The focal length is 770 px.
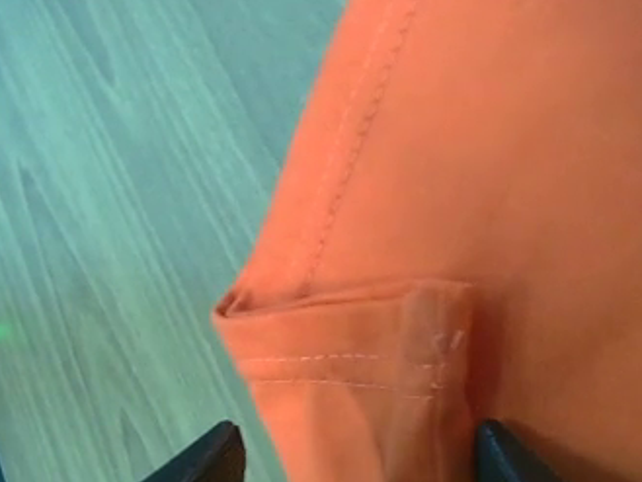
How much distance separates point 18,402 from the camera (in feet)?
1.051

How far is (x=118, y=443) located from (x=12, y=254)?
10.8 cm

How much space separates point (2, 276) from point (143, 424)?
123mm

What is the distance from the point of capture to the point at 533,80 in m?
0.144

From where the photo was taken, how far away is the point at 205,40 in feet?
0.740

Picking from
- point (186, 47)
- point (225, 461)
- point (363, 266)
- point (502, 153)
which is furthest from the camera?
point (186, 47)

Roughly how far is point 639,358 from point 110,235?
188 mm

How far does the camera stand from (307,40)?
0.193 metres

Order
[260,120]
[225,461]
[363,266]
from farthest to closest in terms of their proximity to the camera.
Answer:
[260,120] > [363,266] > [225,461]

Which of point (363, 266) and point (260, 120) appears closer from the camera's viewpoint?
point (363, 266)

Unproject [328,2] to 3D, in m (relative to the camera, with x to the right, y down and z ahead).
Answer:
(0.002, -0.055, 0.188)

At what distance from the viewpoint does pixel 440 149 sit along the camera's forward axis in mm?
160

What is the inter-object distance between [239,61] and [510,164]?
94mm

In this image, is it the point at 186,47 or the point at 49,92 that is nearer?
the point at 186,47

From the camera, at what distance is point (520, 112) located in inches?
5.75

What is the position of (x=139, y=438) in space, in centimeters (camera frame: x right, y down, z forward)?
(-5.9, 6.4, 24.8)

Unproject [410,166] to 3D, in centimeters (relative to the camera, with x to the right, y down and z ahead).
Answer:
(1.9, -1.6, 16.5)

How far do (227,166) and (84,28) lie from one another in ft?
0.328

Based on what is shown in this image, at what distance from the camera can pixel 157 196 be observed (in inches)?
9.55

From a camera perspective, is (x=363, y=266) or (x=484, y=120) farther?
(x=363, y=266)

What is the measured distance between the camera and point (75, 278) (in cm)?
28.4

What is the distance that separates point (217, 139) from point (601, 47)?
11.6cm

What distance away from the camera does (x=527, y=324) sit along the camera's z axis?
0.464 feet
